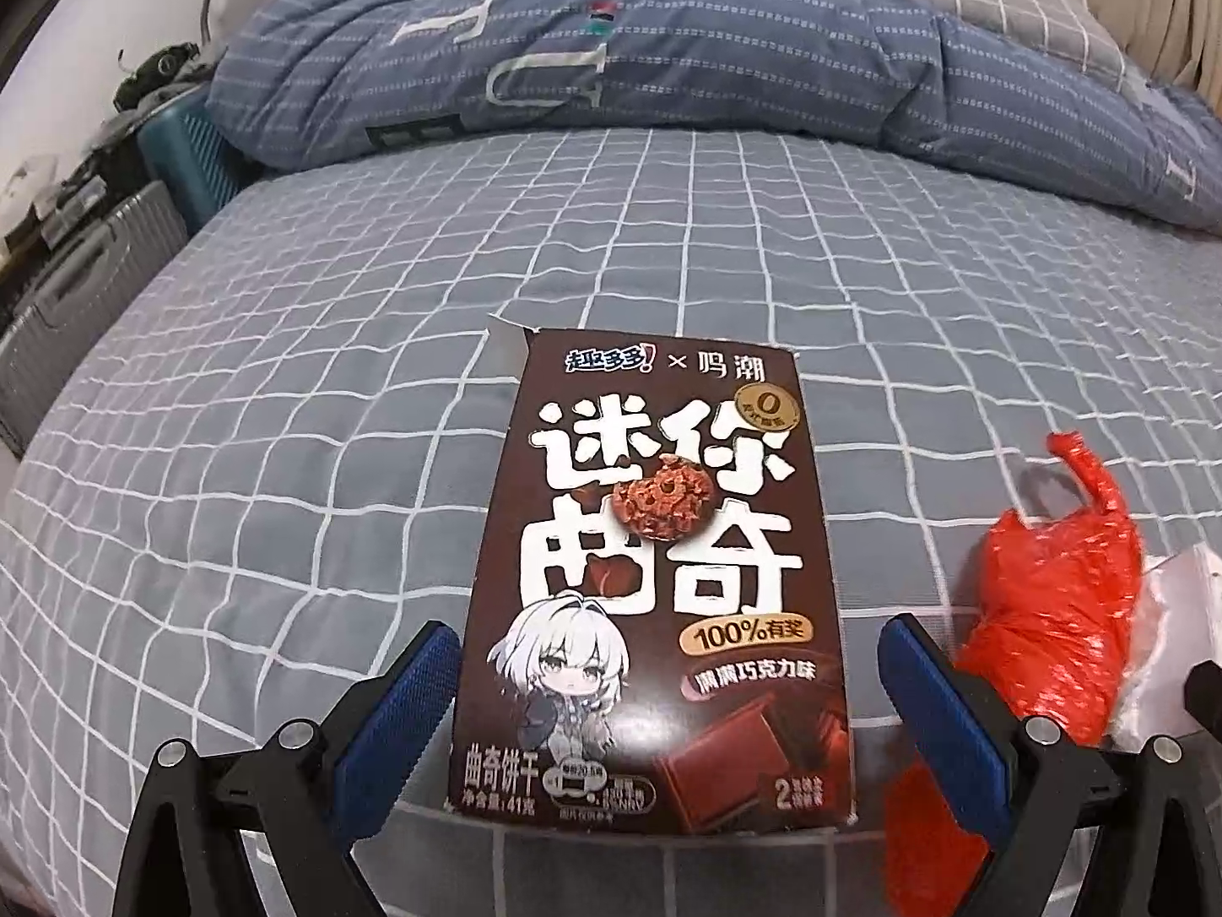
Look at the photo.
**From this photo, how wide is the brown cookie box?**
About 9.0 cm

**Does the grey checked bed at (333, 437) or the rolled blue duvet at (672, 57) sit farther from the camera?**
The rolled blue duvet

**Give me the range from the camera to the red plastic bag.**
About 10.8 cm

